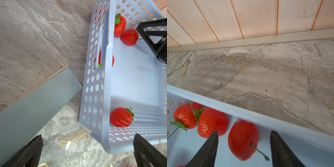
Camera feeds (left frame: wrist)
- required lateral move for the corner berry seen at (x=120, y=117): right
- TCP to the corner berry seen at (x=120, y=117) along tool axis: 3.0 in
